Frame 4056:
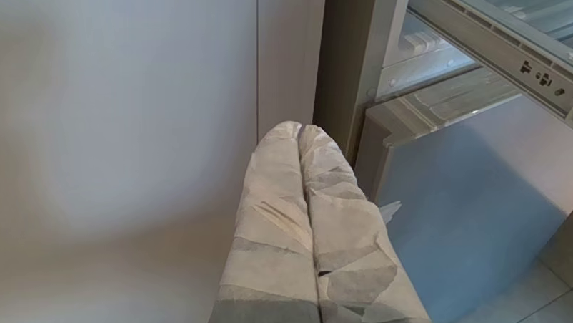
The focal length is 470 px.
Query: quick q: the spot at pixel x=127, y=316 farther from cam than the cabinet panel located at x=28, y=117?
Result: Yes
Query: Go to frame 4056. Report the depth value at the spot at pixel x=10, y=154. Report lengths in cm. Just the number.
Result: 34.2
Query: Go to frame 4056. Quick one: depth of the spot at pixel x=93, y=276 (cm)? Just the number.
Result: 48.2
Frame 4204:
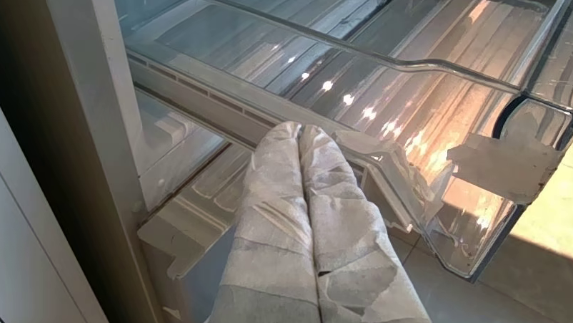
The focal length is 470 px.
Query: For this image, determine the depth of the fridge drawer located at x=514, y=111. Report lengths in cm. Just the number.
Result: 20.6
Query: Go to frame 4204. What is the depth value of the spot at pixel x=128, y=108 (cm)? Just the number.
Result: 31.9
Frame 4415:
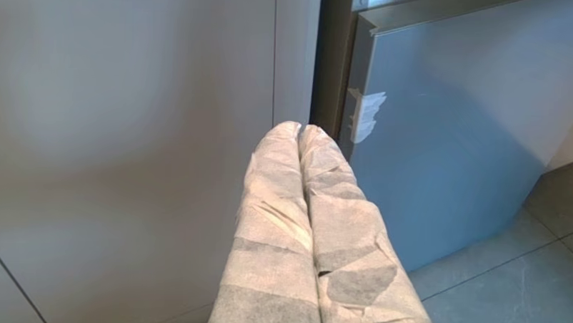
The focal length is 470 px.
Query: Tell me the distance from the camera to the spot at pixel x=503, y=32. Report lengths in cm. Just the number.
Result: 72.3
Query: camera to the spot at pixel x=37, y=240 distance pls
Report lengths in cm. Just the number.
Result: 65.3
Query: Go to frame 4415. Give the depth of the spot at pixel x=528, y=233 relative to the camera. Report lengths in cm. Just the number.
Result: 139.9
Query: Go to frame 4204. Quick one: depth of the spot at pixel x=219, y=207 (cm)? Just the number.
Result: 39.8
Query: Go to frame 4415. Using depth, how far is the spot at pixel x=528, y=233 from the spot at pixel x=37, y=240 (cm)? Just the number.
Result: 129.4
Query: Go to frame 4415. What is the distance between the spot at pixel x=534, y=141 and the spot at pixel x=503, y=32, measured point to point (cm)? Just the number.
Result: 40.9
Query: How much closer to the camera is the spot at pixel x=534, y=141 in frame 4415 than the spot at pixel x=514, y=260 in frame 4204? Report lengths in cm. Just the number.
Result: 29.6
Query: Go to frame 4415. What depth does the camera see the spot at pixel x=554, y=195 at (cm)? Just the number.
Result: 150.6
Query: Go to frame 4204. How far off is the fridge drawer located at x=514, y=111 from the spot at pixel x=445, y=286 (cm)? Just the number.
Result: 116.0
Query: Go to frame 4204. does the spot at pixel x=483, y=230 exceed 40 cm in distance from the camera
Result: No
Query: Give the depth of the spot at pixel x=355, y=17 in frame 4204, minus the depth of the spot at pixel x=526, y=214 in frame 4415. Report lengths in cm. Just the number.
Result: -85.2
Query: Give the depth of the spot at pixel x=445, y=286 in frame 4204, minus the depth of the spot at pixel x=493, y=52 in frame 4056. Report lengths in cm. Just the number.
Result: 83.7
